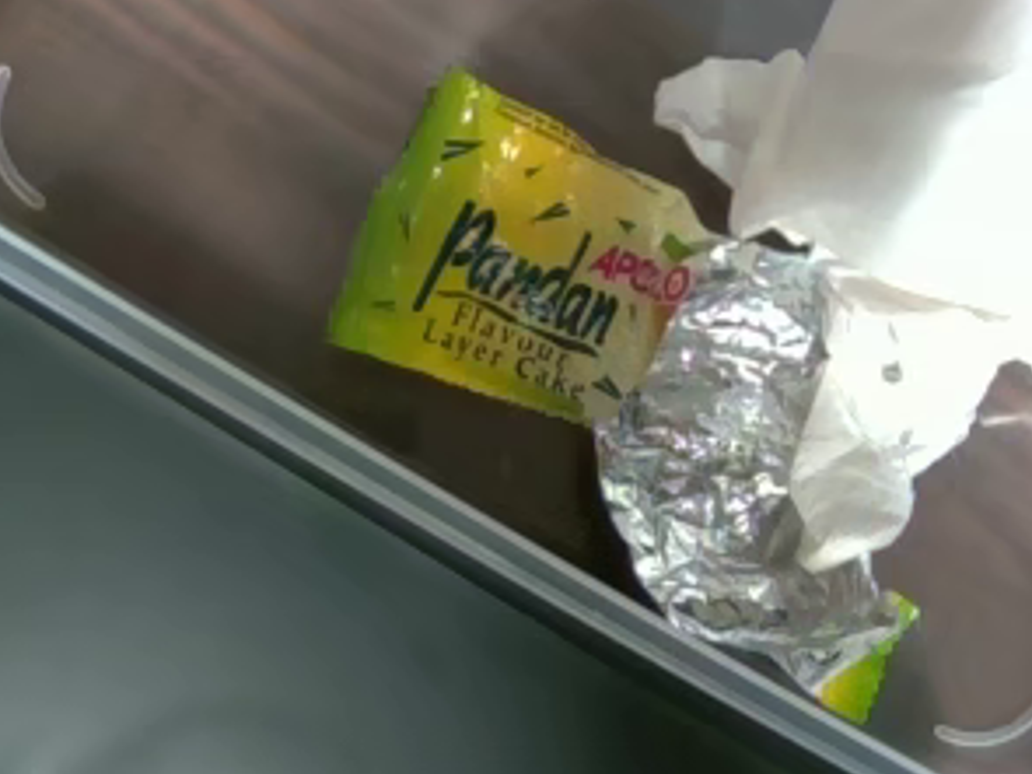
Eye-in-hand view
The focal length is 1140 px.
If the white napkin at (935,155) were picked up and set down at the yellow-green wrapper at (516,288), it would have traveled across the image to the left.
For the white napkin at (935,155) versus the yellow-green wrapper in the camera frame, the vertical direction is up.
